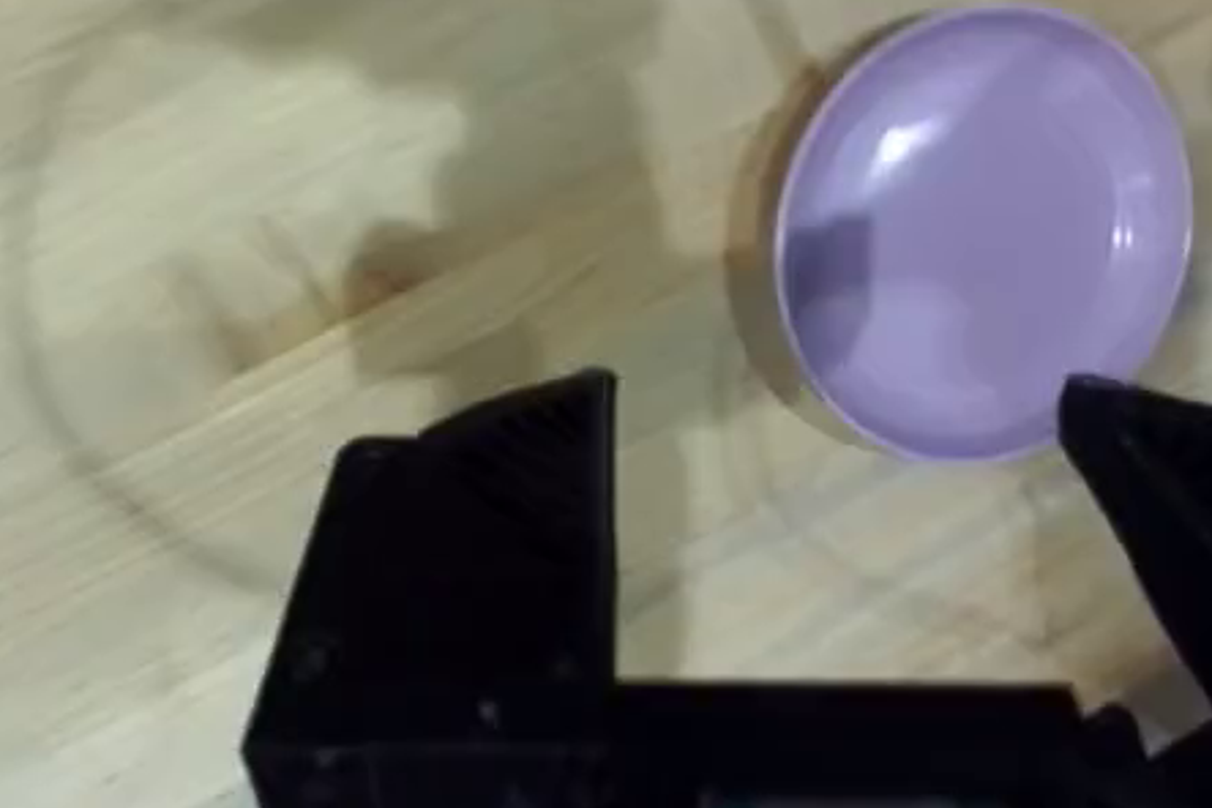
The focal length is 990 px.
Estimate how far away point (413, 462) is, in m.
0.155
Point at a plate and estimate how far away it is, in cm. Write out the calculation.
Pixel: (984, 230)
Opposite edges: (959, 9), (959, 459)
Apparent size = 459 - 9 = 450 px
Actual size ~ 17.3 cm
Depth = focal length * actual size / apparent size = 990 * 17.3 / 450 = 38.1 cm
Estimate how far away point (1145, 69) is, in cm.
37.9
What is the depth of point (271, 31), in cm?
32.9
